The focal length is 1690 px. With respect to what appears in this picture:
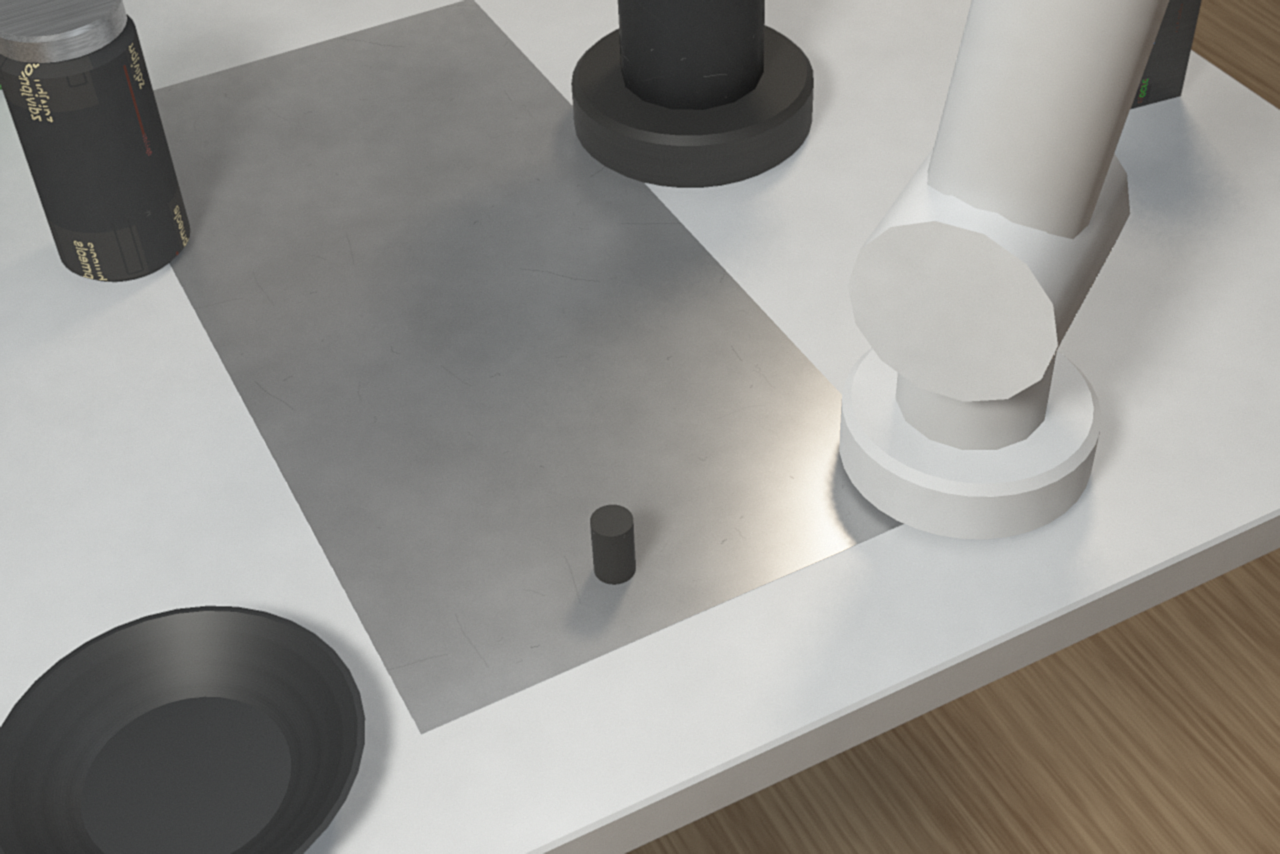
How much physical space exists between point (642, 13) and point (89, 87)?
0.290 meters

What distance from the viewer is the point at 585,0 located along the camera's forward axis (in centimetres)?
110.4

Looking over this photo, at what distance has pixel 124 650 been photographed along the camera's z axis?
69.6cm

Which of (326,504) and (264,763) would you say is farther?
(326,504)

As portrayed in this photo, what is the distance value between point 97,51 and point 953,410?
44.4 centimetres

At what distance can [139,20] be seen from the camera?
43.51 inches

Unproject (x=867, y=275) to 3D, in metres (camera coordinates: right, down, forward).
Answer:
(0.092, -0.061, 0.683)

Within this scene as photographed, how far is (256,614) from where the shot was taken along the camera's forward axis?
701 mm

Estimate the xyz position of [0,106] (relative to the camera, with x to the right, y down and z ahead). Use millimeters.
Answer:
(-392, -197, 1036)

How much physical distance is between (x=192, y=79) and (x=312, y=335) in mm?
272

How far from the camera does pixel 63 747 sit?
672mm

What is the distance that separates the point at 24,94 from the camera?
82.0 cm

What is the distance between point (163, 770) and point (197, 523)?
0.139 m

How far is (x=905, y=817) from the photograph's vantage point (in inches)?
54.96

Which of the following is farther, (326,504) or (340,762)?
(326,504)

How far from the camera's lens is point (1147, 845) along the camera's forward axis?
136.9 centimetres

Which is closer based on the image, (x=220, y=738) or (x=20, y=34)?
(x=220, y=738)
